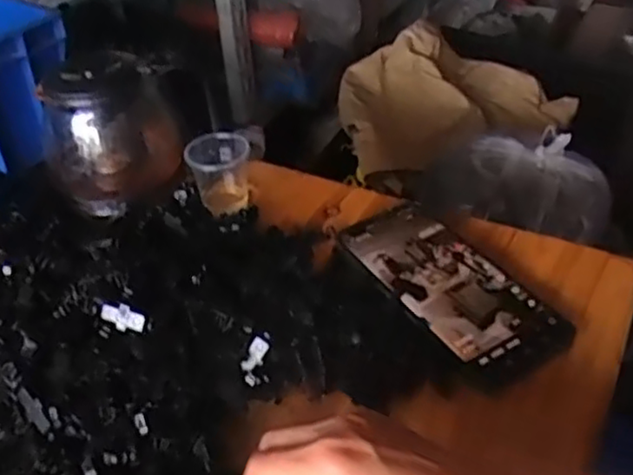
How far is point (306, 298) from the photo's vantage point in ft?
1.403

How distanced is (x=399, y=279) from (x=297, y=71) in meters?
0.918

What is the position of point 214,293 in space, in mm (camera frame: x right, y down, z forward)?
(-64, 35, 428)

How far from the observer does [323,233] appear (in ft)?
1.729

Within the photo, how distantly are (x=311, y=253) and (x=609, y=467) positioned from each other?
0.370m

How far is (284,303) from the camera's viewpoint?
1.394 feet

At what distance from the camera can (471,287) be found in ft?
1.486

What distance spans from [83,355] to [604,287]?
0.333 m

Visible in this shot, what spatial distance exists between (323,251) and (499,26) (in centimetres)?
189.9

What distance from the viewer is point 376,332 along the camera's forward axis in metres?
0.423

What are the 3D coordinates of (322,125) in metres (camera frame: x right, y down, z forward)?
(0.012, -0.220, 1.345)

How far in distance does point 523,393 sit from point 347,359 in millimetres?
103

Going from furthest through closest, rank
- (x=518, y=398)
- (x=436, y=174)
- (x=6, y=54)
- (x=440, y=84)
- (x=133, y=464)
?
1. (x=440, y=84)
2. (x=436, y=174)
3. (x=6, y=54)
4. (x=518, y=398)
5. (x=133, y=464)

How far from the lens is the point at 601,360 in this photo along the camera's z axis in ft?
1.357

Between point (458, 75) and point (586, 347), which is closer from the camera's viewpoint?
point (586, 347)

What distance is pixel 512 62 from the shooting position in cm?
126.0

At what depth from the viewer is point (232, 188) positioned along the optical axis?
1.897 feet

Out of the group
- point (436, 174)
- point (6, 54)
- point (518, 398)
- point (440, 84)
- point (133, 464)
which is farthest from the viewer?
point (440, 84)

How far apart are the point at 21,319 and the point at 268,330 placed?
151 millimetres

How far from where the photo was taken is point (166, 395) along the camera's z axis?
0.378 meters

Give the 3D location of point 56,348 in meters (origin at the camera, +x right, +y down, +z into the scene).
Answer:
(-0.144, 0.062, 0.382)

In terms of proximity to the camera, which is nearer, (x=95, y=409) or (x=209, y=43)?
(x=95, y=409)

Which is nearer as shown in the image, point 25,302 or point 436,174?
point 25,302
